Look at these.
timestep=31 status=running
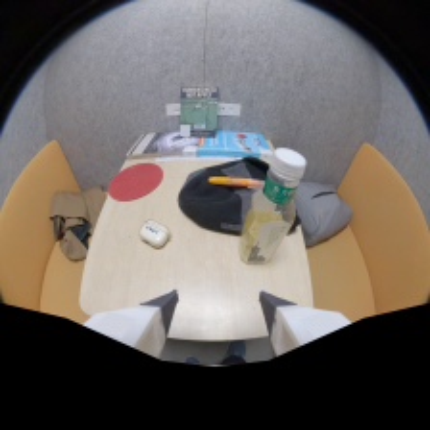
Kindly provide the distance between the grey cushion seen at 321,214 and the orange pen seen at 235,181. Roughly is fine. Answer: 45 centimeters
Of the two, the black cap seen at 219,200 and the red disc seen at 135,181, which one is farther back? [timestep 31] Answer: the red disc
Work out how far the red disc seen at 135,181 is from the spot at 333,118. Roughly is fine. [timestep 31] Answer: 84 centimeters
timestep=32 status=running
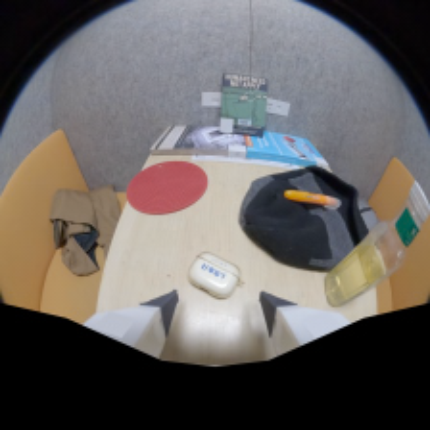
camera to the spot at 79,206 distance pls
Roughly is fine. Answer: 49 centimeters
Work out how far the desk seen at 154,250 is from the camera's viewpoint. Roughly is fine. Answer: 23 centimeters
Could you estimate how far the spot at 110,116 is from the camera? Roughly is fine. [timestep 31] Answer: 52 centimeters
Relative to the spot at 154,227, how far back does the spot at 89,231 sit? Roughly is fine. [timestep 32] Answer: 23 centimeters
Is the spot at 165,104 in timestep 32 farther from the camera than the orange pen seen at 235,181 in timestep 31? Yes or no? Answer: yes
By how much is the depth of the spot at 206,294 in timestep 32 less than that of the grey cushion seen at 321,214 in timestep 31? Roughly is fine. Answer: 39 centimeters
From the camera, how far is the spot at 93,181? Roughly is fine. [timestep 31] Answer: 78 centimeters
